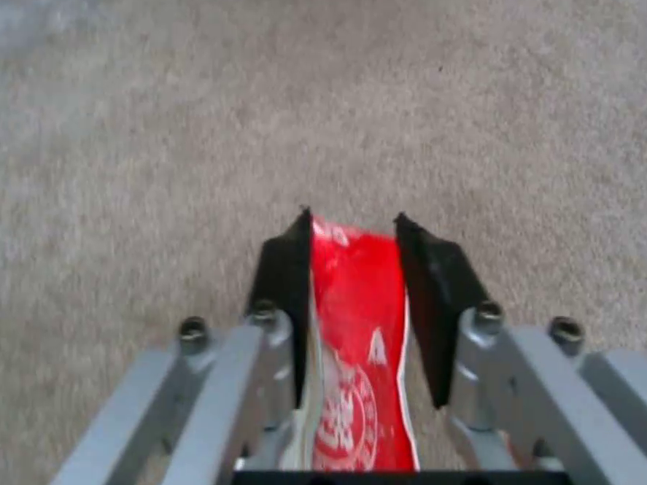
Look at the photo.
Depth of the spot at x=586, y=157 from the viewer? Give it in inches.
Around 10.6 in
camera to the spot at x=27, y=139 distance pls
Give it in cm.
Around 23.2 cm
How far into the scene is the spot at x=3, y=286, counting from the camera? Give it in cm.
Around 19.1 cm
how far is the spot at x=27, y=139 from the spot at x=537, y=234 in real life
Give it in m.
Around 0.339 m
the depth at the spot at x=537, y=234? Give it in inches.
Around 9.2 in
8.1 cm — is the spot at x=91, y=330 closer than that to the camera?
No
